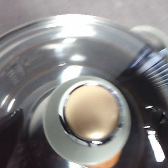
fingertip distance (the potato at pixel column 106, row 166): 54 millimetres
